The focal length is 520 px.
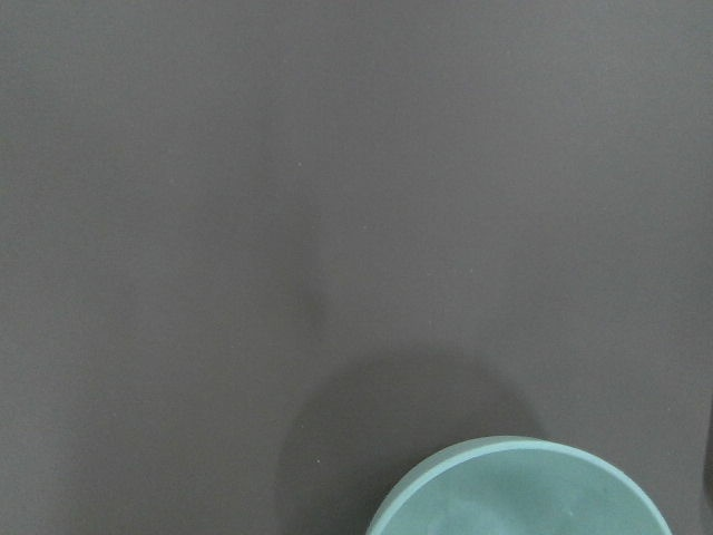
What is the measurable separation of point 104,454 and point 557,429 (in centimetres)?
22.0

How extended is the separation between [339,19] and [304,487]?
0.228 m

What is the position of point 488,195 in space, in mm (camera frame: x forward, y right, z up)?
(258, 65, 37)

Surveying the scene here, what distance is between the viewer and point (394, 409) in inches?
9.97

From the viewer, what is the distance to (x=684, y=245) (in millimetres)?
265

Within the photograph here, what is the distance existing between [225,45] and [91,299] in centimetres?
13.7

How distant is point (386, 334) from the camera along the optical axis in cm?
25.4

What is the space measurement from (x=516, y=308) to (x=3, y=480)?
0.257 meters

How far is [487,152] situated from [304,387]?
147 mm

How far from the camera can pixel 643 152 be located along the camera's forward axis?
0.866 feet

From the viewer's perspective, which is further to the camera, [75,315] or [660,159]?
[660,159]

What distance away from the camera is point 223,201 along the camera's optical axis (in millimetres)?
249

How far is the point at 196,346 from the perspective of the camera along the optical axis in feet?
0.811

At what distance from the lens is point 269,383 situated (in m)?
0.249

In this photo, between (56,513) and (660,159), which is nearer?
(56,513)

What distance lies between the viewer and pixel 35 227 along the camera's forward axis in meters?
0.243

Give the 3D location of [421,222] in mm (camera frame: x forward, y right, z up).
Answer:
(255, 32, 24)

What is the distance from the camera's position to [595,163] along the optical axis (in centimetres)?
26.2

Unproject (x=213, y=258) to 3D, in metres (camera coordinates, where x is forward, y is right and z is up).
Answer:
(0.248, -0.069, 0.006)

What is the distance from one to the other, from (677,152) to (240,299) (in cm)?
23.4
